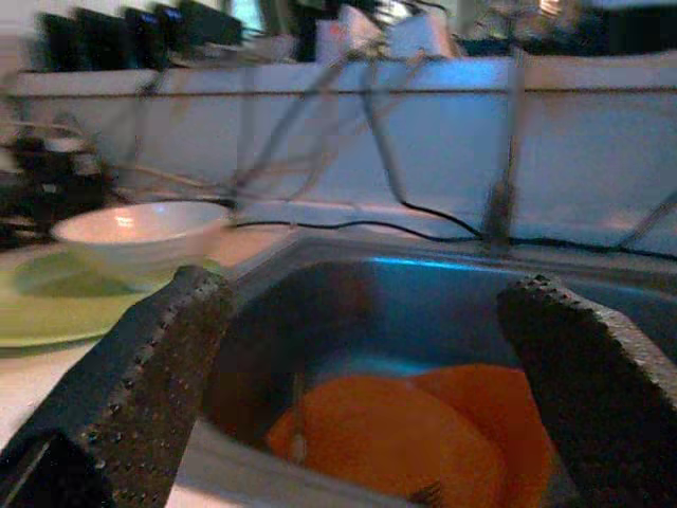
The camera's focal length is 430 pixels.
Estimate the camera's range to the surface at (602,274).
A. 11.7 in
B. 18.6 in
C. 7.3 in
B. 18.6 in

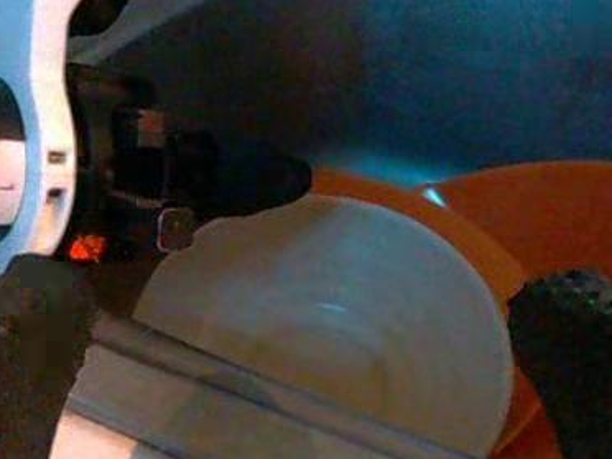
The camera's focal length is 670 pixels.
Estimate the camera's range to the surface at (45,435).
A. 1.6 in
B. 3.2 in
B. 3.2 in

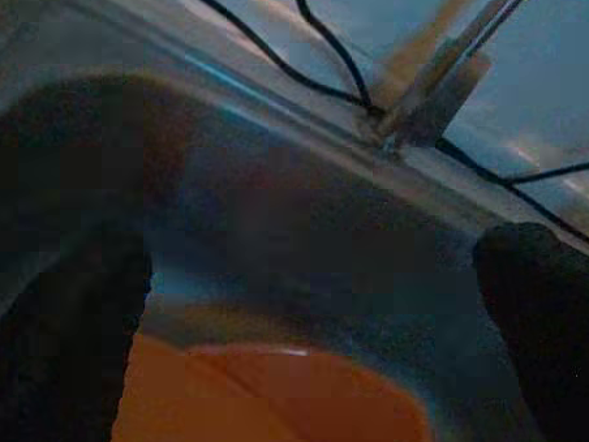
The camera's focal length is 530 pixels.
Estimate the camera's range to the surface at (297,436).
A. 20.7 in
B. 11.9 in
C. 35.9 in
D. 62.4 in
B. 11.9 in

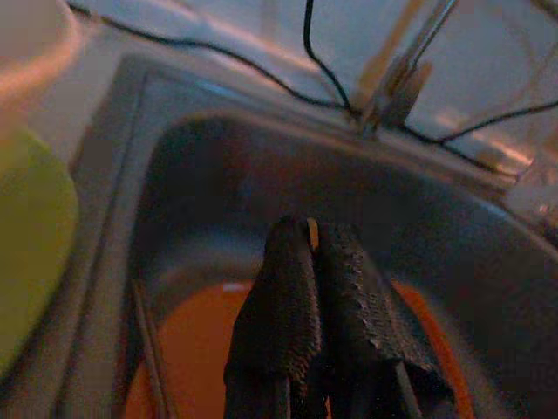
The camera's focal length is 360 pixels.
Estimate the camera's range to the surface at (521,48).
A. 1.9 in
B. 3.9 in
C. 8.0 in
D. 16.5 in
D. 16.5 in

